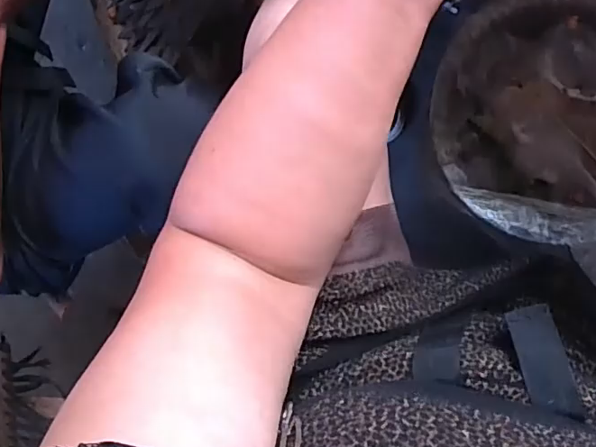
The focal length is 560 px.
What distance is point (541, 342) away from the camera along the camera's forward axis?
1.138ft

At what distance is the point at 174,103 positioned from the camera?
0.41 metres

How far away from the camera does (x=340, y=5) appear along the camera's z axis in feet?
0.82

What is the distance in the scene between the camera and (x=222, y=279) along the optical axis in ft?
0.92

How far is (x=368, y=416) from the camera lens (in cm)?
25.1

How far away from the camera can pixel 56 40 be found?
3.313 feet
